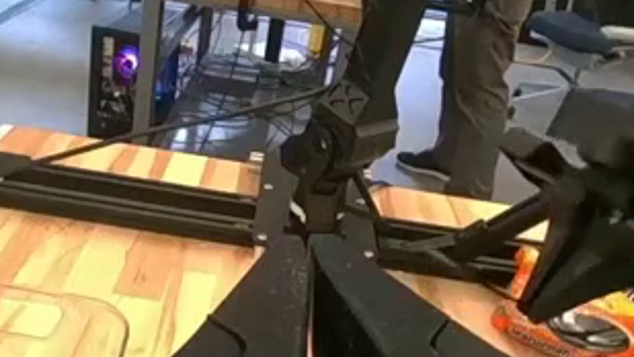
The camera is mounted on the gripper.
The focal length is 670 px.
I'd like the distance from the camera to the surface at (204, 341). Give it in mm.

69 mm.

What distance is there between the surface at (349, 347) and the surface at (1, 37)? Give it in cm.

399.2 cm.

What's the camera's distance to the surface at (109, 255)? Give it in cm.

62.8 cm.

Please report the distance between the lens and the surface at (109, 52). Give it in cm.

242.3 cm.

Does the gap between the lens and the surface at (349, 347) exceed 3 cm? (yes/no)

Yes.

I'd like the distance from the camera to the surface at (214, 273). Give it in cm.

63.4 cm.

